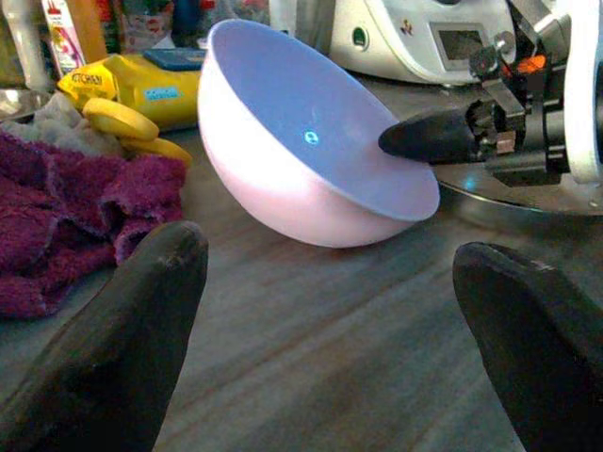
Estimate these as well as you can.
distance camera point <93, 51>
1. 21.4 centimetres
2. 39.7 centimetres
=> 2
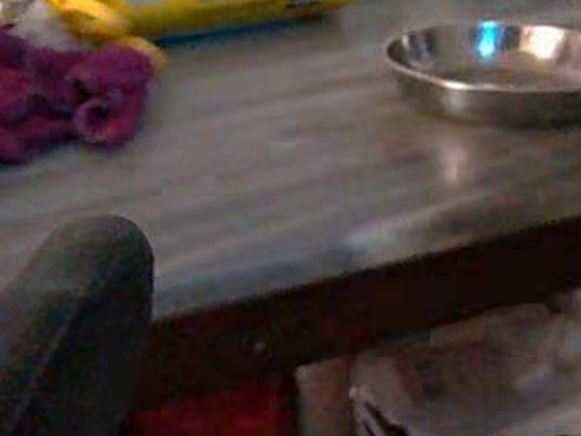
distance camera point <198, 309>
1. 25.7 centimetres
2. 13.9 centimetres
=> 1
